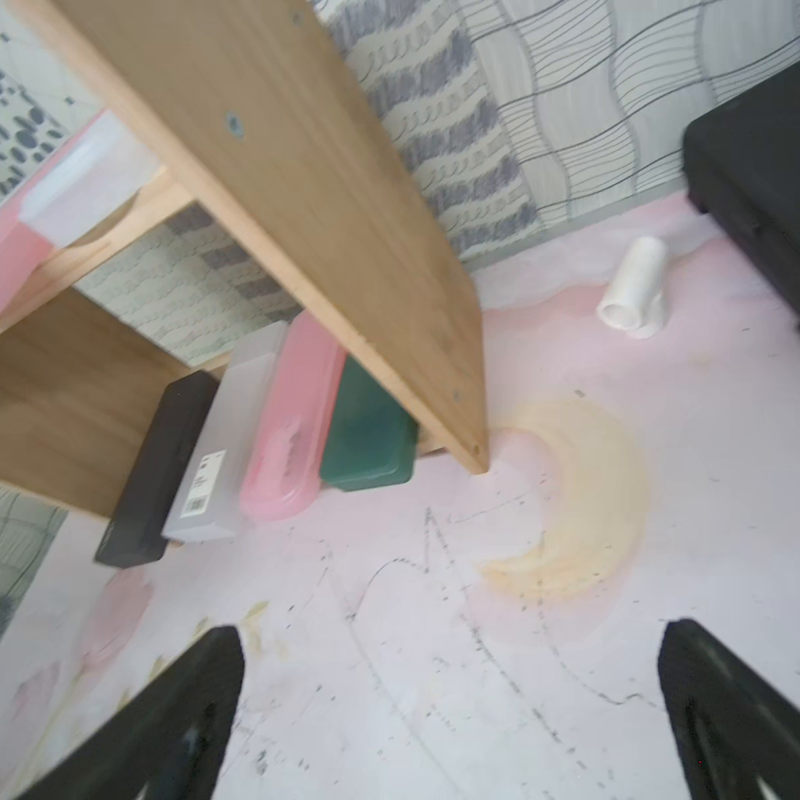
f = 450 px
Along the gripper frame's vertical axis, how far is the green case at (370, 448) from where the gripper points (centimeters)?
The up/down offset of the green case at (370, 448) from the tool axis, in the end effector's frame, is 9.1 centimeters down.
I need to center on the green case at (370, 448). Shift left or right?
Pretty sure it's left.
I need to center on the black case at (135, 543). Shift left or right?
Pretty sure it's left.
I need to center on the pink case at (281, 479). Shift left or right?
Pretty sure it's left.
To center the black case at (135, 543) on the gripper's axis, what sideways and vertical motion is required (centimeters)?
It's 28.6 centimeters to the left and 21.0 centimeters down in the gripper's frame.
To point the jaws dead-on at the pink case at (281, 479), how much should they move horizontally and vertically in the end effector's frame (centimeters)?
To center the pink case at (281, 479) on the tool axis, the gripper moves 13.5 centimeters to the left and 13.4 centimeters down.
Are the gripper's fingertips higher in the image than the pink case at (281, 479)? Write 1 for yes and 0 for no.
0.
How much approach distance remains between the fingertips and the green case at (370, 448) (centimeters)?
21.0 centimeters in the pointing direction.
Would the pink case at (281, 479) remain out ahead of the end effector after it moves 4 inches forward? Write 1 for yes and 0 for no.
1
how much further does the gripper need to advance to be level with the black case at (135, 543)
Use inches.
9.5 inches ahead.
